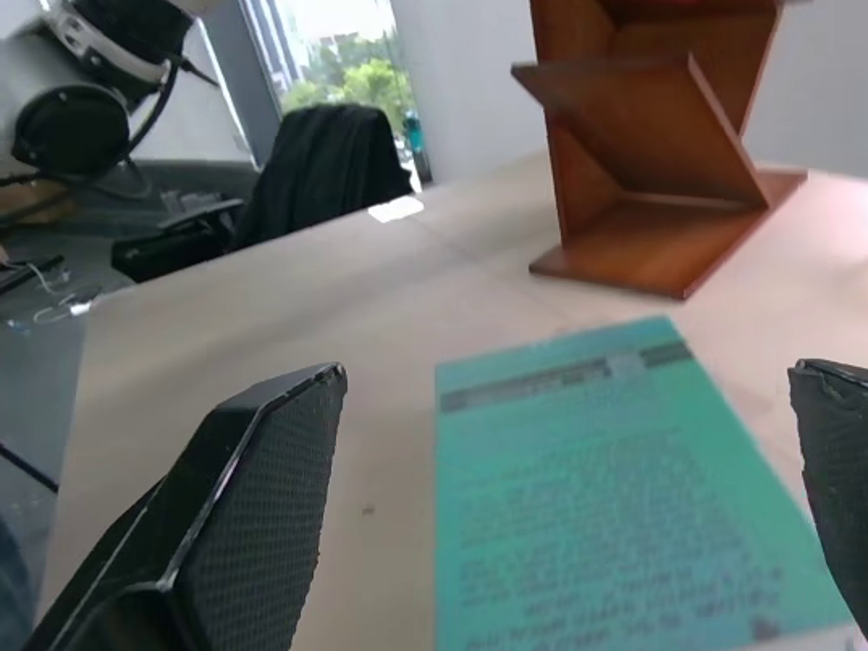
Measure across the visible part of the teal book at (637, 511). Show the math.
Real span ≈ 16.9 cm
Opposite edges: (436, 515), (796, 508)
Span in pixels = sqrt((796 - 436)^2 + (515 - 508)^2) = 360 px
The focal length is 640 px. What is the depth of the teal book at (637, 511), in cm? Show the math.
Depth = focal length * real span / span in pixels = 640 * 16.9 / 360 = 30.0 cm
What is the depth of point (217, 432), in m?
0.075
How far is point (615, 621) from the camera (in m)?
0.254
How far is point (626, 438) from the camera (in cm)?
34.2
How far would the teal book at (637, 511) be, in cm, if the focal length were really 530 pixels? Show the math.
Depth = focal length * real span / span in pixels = 530 * 16.9 / 360 = 24.9 cm
